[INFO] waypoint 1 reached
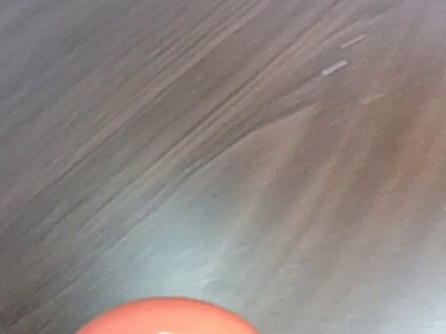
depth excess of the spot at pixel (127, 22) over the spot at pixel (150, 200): 3.7 cm
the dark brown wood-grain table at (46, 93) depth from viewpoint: 21.7 cm
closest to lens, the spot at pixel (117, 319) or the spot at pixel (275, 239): the spot at pixel (117, 319)
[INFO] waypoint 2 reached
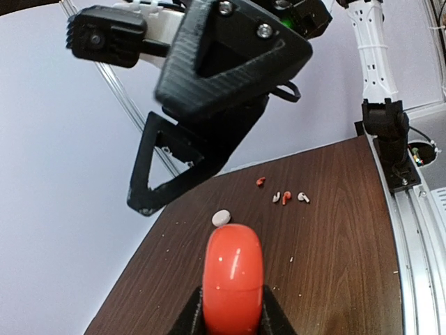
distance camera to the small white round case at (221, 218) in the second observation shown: 57.9 cm
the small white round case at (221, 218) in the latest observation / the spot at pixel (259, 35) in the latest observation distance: 51.7 cm
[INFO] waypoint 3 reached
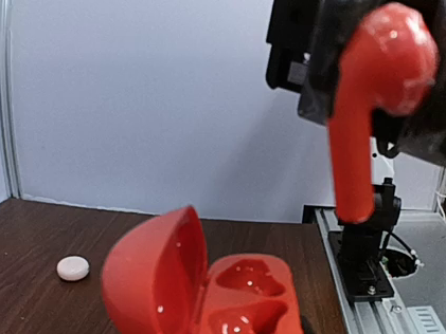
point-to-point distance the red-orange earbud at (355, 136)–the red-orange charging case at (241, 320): 4.8 cm
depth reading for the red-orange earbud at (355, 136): 4.4 cm
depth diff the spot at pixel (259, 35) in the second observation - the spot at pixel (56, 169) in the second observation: -47.3 cm
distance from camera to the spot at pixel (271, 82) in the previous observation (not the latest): 8.3 cm
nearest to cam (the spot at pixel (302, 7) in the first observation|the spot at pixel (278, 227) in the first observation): the spot at pixel (278, 227) in the first observation
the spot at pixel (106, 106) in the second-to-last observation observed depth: 75.9 cm
